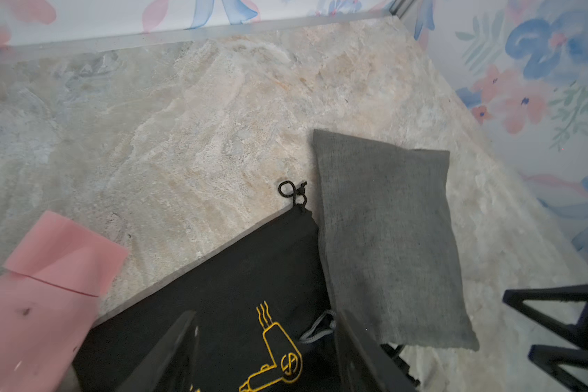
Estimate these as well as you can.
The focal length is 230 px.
### I want to point straight at the pink hair dryer. In my camera view, up or down?
down

### I'm trying to aim at the yellow logo at (285, 369) — tell me the sideways and up/down shift.
17 millimetres to the right / 154 millimetres down

### Relative to my gripper, is the black pouch on the left or the right?
left

